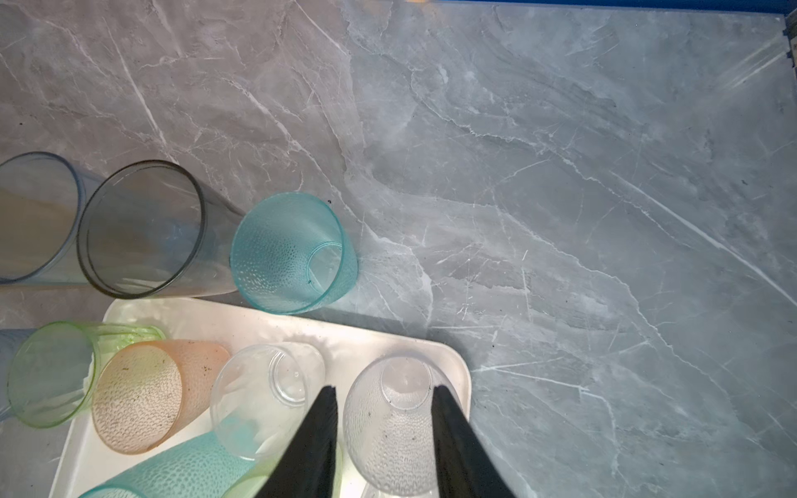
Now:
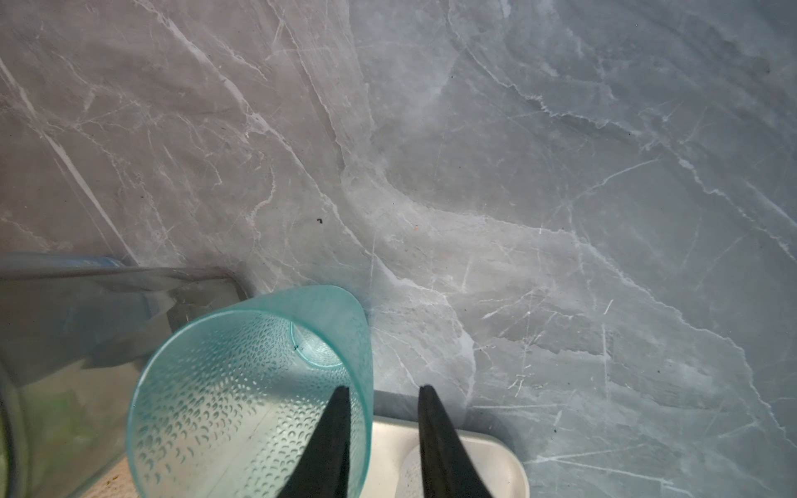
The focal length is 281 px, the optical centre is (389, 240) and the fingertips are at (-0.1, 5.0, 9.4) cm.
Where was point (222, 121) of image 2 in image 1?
[274, 145]
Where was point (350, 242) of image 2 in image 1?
[348, 214]
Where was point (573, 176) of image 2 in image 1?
[493, 171]
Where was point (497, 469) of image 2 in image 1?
[451, 372]
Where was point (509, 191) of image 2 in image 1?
[451, 181]
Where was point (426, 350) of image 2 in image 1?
[398, 286]
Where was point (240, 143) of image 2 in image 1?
[283, 157]
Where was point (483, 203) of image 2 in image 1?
[435, 188]
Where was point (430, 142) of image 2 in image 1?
[400, 153]
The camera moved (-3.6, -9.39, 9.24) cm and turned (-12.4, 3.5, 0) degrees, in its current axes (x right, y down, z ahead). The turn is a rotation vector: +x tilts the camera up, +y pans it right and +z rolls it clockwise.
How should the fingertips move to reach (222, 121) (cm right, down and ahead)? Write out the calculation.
In image 1: (274, 145)
Lens distortion: small, but non-square pixels can throw off triangulation
Estimated depth ≈ 20.4 cm
Right of the camera ≈ -12.1 cm
Down from the camera ≈ -8.1 cm
From the fingertips = (right, down, depth) - fingertips = (-12.1, -8.1, 20.4) - (-0.1, 5.0, 9.4) = (-12.0, -13.1, 11.0) cm
Between the fingers? no
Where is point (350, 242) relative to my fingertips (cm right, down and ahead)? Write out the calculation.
In image 1: (348, 214)
Lens distortion: small
Without the rotation = (348, 214) rotated by (12.4, -3.5, 0) degrees = (328, 150)
Disparity in y = 150 - 242 = -92 px
Pixels from centre = 150 - 240 = -90 px
Depth = (focal length * move down - pixels from centre * move ahead) / disparity = (281 * (-9.39) - (-90) * 9.24) / (-92) = (-2638.59 - (-831.6)) / (-92) = -1806.99 / (-92) = 19.6 cm
Right of the camera = (x - centre x) * depth / focal length = (350 - 389) * 19.6 / 281 = -2.7 cm
Down from the camera = (y - centre y) * depth / focal length = (242 - 240) * 19.6 / 281 = 0.1 cm
From the fingertips = (right, down, depth) - fingertips = (-2.7, 0.1, 19.6) - (-0.1, 5.0, 9.4) = (-2.6, -4.9, 10.2) cm
Between the fingers? no
